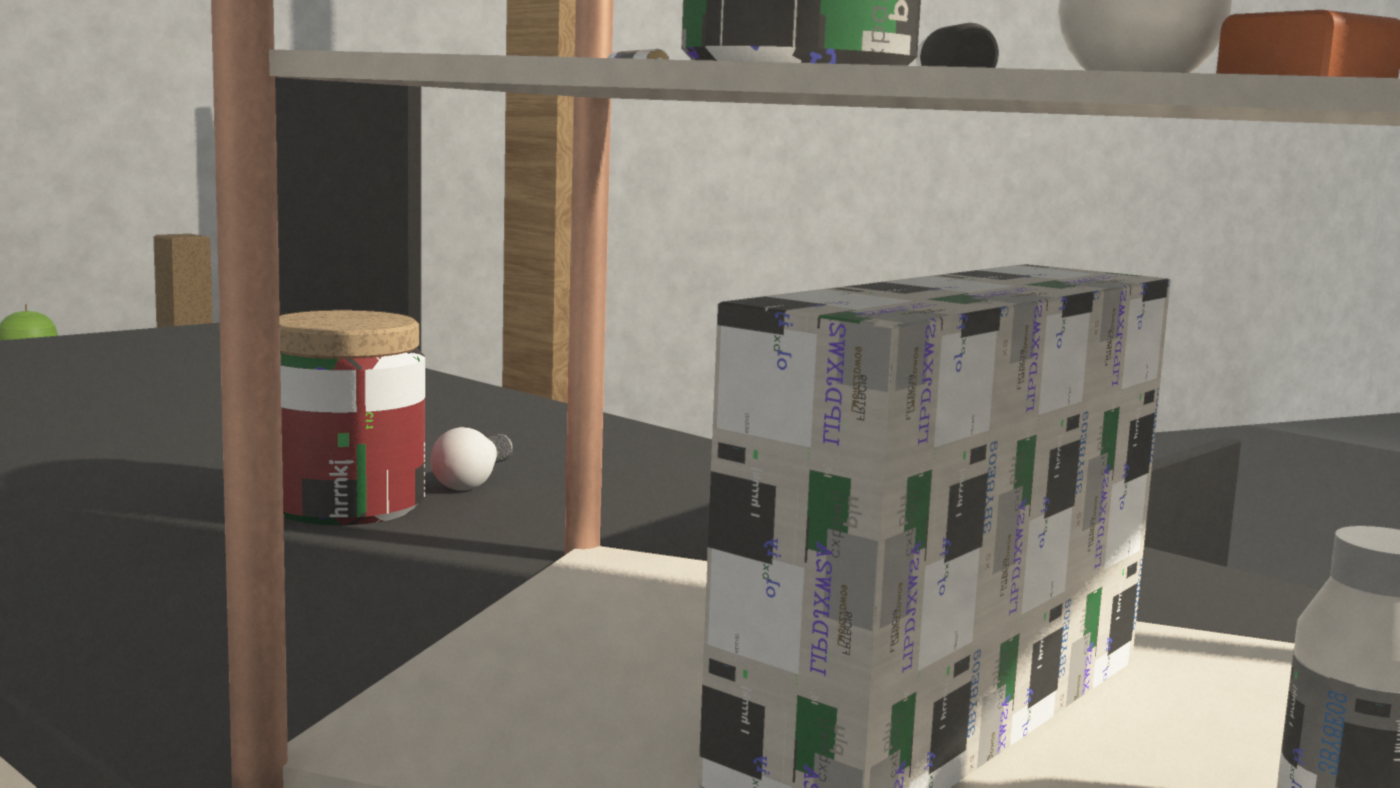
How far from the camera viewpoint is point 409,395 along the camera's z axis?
0.76m

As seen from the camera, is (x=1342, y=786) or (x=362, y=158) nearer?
(x=1342, y=786)

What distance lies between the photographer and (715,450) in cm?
43.9

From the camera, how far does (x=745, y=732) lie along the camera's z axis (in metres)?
0.45

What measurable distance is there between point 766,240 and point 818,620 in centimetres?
361.2

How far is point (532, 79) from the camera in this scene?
39.6 cm

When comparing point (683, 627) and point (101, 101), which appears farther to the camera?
point (101, 101)

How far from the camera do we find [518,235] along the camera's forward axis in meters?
2.72

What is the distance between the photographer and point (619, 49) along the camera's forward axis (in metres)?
3.70

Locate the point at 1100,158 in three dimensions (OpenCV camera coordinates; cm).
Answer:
(125.9, -74.0, 446.2)

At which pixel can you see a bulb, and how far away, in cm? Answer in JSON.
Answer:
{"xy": [467, 457], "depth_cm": 81.8}

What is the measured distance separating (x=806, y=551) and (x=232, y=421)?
180mm

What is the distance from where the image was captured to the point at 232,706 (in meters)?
0.46

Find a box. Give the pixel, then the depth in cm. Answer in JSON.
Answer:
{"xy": [922, 519], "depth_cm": 42.3}

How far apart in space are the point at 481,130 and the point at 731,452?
3.27 m

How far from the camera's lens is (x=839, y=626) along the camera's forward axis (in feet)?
1.37

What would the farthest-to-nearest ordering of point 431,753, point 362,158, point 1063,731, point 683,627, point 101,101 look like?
1. point 101,101
2. point 362,158
3. point 683,627
4. point 1063,731
5. point 431,753

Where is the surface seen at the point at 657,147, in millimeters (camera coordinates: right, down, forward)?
(-114, -660, 3798)

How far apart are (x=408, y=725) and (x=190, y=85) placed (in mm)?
3077
